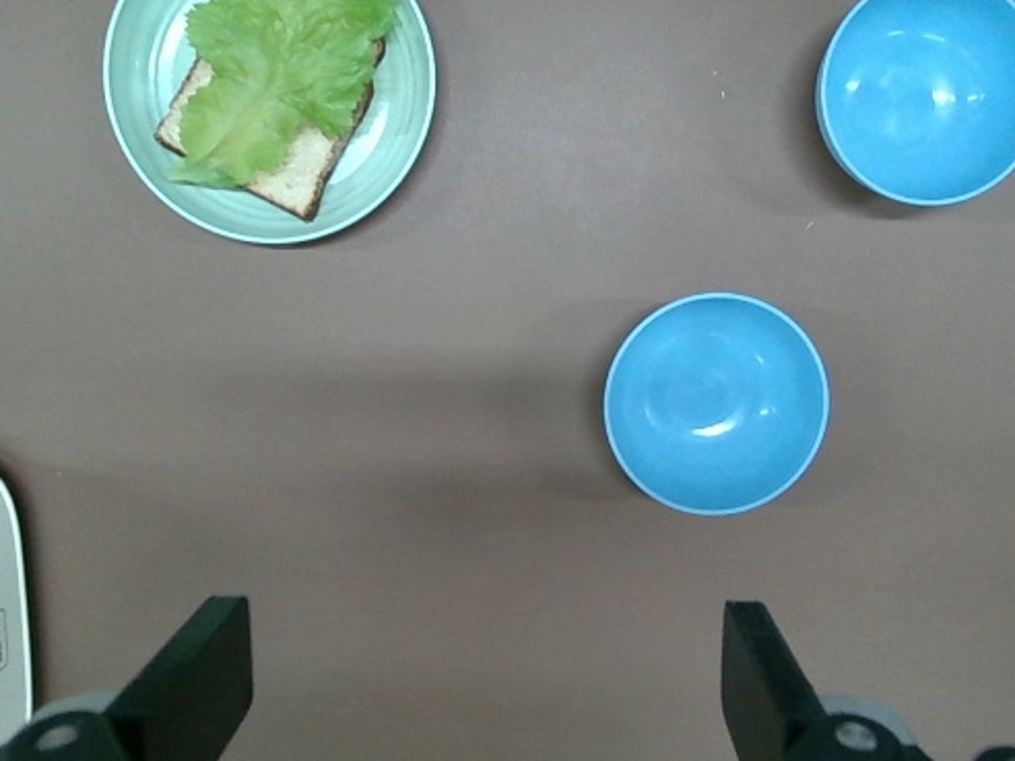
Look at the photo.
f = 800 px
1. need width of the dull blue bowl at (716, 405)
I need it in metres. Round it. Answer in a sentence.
Width-wise, the dull blue bowl at (716, 405) comes in at 0.14 m.
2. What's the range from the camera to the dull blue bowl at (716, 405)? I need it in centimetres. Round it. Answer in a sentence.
The z-distance from the camera to the dull blue bowl at (716, 405) is 52 cm.
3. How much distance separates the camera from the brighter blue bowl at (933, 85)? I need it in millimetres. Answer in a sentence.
Relative to the camera, the brighter blue bowl at (933, 85) sits at a depth of 499 mm.
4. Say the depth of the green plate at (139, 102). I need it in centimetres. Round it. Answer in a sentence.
Relative to the camera, the green plate at (139, 102) sits at a depth of 49 cm.
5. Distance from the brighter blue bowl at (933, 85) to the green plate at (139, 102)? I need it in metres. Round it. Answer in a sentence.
The 3D distance between the green plate at (139, 102) and the brighter blue bowl at (933, 85) comes to 0.50 m.
